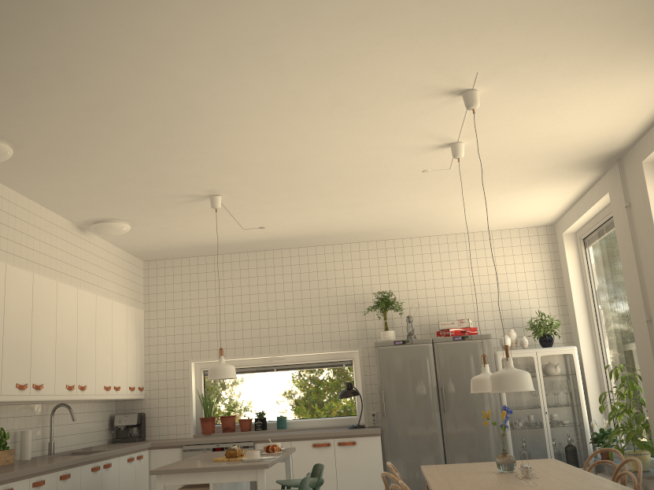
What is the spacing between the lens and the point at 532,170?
5586 millimetres

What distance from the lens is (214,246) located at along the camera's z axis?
7434mm

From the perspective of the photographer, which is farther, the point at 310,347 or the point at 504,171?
the point at 310,347

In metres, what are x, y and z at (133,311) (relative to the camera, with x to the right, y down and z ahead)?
(-2.08, 0.72, 7.43)

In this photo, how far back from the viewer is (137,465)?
656 cm

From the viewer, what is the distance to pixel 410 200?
619 centimetres

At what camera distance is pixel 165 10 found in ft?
9.60

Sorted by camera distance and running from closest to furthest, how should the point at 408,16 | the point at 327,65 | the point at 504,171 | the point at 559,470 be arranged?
the point at 408,16 < the point at 327,65 < the point at 559,470 < the point at 504,171

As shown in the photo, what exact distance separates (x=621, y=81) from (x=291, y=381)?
15.9 ft

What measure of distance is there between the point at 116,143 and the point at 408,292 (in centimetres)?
409

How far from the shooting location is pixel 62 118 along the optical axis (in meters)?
3.91

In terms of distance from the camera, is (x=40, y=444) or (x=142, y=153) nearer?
(x=142, y=153)

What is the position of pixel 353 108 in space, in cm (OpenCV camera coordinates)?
(16, -81, 410)

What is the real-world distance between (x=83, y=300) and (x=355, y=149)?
298 centimetres

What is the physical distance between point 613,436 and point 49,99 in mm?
5030

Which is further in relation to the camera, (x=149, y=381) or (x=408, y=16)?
(x=149, y=381)

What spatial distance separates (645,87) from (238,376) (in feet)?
16.9

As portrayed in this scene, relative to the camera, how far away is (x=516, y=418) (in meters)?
6.80

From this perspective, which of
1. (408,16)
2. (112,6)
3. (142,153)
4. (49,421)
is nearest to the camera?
(112,6)

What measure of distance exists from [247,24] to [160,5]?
40 centimetres

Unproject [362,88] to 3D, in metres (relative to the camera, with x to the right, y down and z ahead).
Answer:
(0.20, -0.87, 3.84)

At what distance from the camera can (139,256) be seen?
766 centimetres

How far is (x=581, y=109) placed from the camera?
4405 millimetres
